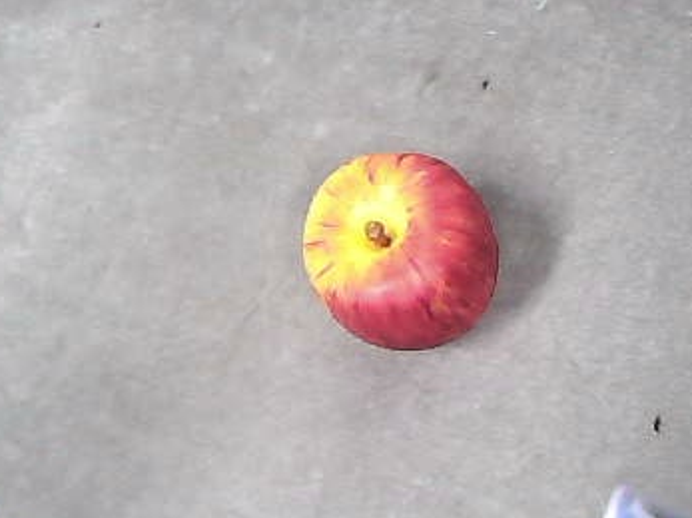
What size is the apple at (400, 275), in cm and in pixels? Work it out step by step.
Physical span ≈ 6.9 cm
Opposite edges: (400, 154), (400, 349)
Span in the image = 349 − 154 = 195 px
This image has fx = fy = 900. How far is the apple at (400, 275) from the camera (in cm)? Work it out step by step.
Depth = focal length × physical span / span in the image = 900 × 6.9 / 195 = 31.8 cm
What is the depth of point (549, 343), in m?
0.344
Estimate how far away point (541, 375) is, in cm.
34.1
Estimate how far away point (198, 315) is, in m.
0.397
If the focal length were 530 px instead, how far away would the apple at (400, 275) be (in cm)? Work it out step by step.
Depth = focal length × physical span / span in the image = 530 × 6.9 / 195 = 18.8 cm
